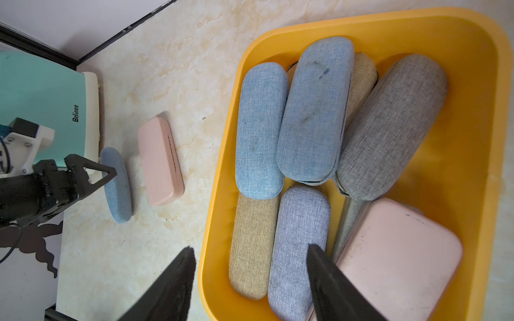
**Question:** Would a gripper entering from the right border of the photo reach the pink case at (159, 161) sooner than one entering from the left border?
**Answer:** No

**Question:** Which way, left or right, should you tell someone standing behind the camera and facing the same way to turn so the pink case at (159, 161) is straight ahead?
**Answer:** Left

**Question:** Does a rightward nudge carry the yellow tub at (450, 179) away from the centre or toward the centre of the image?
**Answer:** Away from the centre

